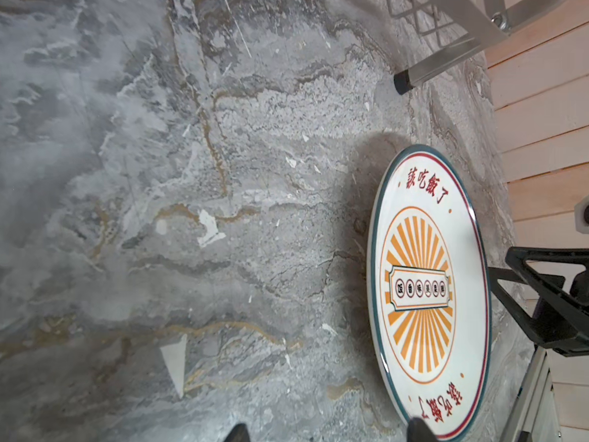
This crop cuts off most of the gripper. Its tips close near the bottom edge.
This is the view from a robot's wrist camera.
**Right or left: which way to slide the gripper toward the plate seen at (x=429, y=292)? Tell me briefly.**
Right, judging by the image.

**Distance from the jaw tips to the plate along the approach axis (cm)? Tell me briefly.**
The plate: 15.7cm.

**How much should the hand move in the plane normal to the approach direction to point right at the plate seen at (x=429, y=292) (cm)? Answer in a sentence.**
The gripper should go 7.8cm to the right and 6.1cm down.

